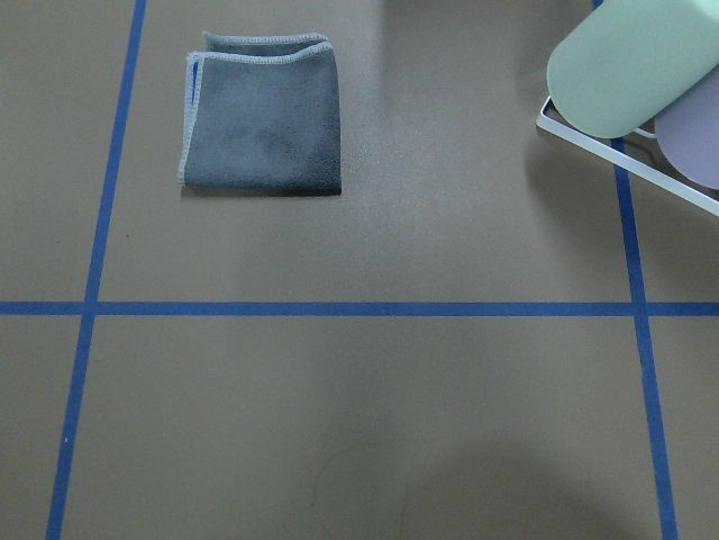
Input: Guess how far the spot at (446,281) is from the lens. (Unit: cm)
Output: 38 centimetres
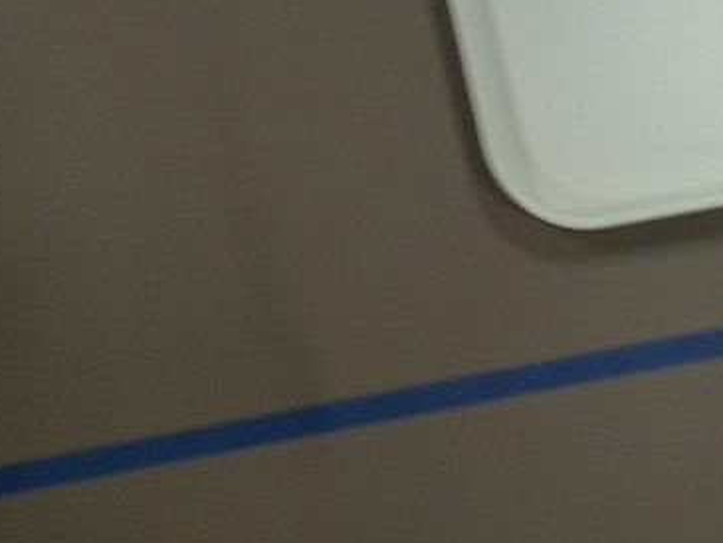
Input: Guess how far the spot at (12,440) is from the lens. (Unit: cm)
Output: 34 centimetres
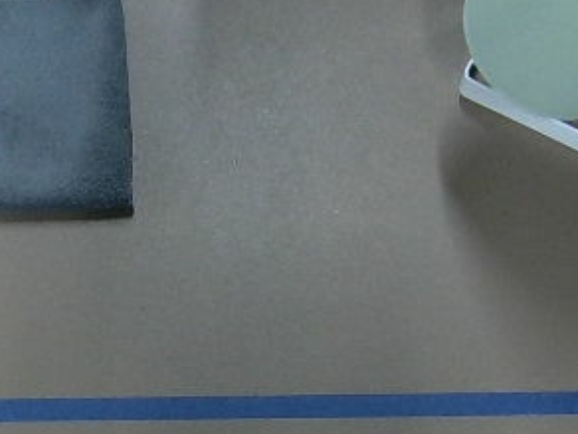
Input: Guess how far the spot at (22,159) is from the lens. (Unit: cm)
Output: 42 centimetres
